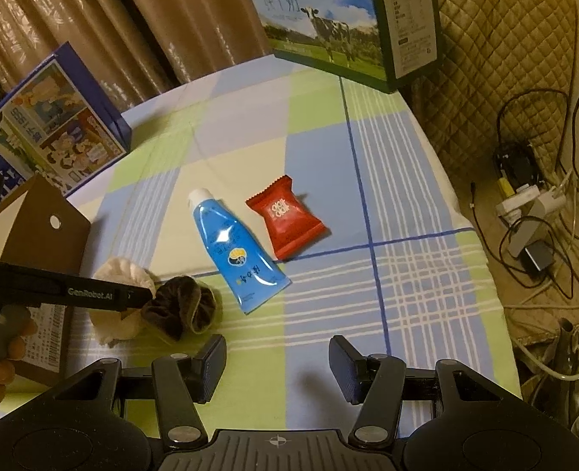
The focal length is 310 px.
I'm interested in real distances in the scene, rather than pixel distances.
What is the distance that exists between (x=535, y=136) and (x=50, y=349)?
3.097ft

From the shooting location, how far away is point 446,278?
22.5 cm

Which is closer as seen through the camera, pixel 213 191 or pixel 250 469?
pixel 250 469

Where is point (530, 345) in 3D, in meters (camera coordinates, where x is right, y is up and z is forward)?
(0.440, -0.183, 0.429)

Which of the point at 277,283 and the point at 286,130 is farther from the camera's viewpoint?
the point at 286,130

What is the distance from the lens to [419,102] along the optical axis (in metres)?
0.537

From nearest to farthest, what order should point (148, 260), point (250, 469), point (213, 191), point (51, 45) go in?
1. point (250, 469)
2. point (148, 260)
3. point (213, 191)
4. point (51, 45)

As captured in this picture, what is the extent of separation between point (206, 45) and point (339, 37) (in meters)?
1.238

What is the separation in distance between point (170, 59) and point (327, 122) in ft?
4.439

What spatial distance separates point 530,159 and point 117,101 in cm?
185.3

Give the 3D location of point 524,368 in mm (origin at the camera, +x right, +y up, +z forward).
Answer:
(446, -233, 440)

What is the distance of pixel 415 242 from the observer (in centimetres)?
25.1

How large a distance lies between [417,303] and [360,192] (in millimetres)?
120

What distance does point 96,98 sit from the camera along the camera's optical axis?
41.6cm

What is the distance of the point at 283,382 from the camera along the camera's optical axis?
0.703ft

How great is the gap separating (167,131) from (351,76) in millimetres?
303

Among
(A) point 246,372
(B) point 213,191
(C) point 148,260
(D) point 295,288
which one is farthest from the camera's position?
(B) point 213,191

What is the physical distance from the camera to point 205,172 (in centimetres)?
38.4

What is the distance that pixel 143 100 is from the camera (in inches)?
57.41

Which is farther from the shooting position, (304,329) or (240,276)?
(240,276)

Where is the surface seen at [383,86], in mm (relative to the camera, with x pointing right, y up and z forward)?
(122, 195, 371)

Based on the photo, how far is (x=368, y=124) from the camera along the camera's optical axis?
1.150 feet

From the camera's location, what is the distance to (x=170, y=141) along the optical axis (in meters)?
0.463
